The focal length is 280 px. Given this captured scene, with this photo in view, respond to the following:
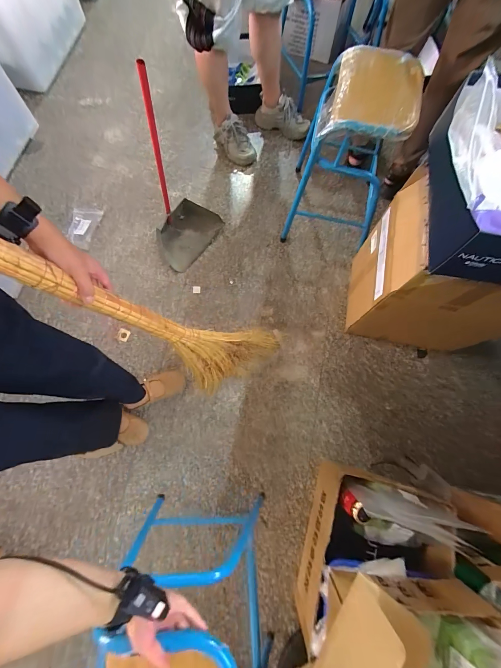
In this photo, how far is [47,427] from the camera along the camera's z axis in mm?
615

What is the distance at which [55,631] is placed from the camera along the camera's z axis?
0.30 metres

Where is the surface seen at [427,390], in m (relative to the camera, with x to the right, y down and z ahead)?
(0.661, 0.212, 1.032)

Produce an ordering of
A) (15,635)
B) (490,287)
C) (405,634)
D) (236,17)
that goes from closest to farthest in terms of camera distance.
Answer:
(15,635)
(405,634)
(490,287)
(236,17)

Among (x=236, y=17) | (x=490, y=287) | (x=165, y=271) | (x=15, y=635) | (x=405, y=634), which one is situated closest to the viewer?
(x=15, y=635)

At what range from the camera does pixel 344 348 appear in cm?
105.9

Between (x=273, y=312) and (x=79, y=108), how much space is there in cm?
143.4

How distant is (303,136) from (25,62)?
1506 mm

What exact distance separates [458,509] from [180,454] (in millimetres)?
837

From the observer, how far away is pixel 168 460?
961mm

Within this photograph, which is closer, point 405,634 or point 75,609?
point 75,609

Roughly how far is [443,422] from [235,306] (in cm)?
88.7

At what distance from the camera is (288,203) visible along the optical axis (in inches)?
46.62

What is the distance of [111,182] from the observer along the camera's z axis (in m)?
1.30

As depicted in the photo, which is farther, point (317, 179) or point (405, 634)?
point (317, 179)

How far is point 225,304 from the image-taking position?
3.710 feet

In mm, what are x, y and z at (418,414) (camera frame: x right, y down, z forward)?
(615, 295, 1011)

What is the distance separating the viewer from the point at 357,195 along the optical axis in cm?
123.0

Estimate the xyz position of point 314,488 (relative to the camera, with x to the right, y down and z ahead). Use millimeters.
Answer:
(218, 522, 937)

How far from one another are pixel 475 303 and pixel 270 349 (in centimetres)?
53.8

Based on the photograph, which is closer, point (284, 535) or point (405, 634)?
point (405, 634)

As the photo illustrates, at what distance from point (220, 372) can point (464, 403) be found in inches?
36.18

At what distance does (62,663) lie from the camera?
2.677ft
